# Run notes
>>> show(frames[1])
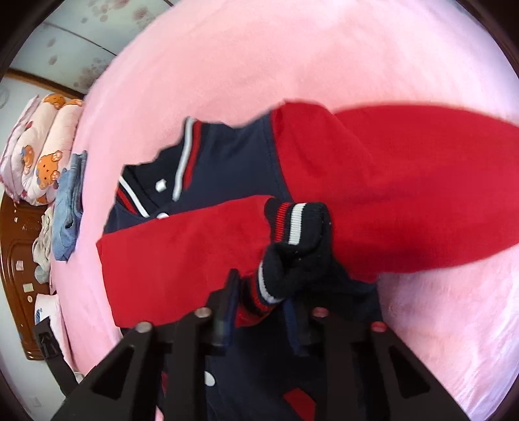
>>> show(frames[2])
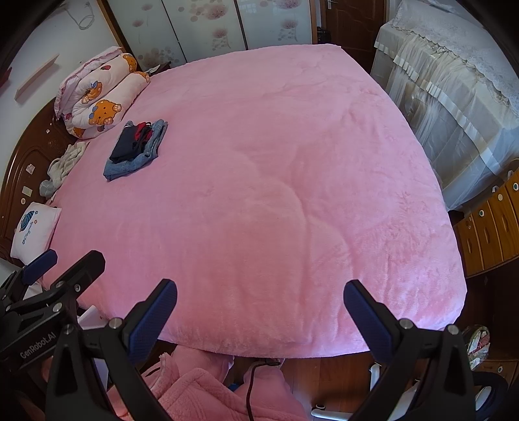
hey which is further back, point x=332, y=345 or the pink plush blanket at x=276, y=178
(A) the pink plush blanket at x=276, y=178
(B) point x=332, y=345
A

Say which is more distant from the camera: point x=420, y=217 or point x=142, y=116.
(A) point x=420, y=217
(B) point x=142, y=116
B

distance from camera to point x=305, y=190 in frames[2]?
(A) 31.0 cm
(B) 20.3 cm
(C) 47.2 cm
C

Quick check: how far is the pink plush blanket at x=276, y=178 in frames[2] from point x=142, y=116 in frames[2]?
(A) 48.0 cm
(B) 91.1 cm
B

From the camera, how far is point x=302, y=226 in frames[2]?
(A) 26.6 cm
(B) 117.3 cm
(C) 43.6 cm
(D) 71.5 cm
C

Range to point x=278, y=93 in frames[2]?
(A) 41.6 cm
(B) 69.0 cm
B

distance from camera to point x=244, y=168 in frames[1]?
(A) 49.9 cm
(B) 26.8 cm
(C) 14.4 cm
C

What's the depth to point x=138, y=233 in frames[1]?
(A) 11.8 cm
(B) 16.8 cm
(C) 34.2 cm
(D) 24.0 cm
B

